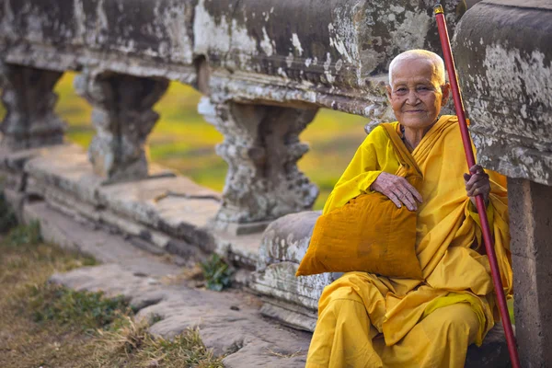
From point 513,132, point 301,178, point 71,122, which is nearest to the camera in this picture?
point 513,132

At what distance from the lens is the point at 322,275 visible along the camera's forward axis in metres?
7.86

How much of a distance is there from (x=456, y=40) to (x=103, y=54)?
22.2 ft

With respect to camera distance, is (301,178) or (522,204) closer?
(522,204)

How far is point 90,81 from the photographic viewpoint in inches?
508

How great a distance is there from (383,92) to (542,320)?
64.1 inches

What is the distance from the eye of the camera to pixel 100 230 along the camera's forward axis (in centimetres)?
1328

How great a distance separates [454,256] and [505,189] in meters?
0.39

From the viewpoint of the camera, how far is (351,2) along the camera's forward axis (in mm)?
7546

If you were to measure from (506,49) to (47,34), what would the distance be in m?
8.59

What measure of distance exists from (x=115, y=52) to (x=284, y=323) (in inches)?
161

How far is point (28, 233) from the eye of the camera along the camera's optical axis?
1399 centimetres

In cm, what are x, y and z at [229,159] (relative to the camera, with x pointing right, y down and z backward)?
(-31, -16, -1069)

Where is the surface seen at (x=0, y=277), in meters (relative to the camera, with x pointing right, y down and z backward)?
(-2.05, 0.69, -11.80)

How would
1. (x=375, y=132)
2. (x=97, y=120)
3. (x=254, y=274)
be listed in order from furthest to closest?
(x=97, y=120), (x=254, y=274), (x=375, y=132)

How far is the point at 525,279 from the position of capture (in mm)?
6154

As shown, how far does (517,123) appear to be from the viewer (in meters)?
5.55

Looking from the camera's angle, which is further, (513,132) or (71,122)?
(71,122)

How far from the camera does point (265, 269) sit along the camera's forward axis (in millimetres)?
8770

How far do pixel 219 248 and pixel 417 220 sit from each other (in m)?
3.88

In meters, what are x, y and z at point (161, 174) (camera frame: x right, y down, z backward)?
(-1.01, -0.09, -14.00)

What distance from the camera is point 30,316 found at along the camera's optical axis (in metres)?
10.0

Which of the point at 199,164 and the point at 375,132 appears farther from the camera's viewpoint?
the point at 199,164
